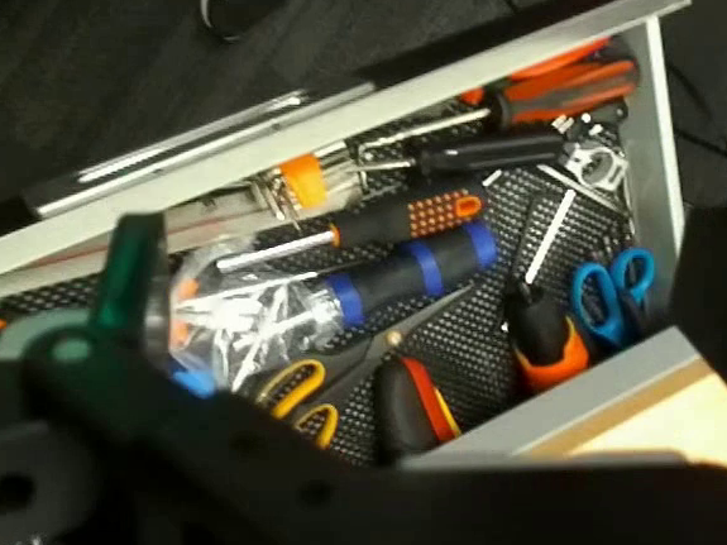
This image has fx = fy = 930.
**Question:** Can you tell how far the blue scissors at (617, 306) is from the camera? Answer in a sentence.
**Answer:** The distance between the lens and the blue scissors at (617, 306) is 77 centimeters.

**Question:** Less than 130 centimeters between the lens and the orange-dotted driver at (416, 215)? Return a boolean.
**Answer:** True

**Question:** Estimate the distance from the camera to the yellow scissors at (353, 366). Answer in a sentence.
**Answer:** The depth of the yellow scissors at (353, 366) is 67 centimeters.

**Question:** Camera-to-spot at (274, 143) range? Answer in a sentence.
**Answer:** From where the picture was taken, the spot at (274, 143) is about 56 centimeters away.

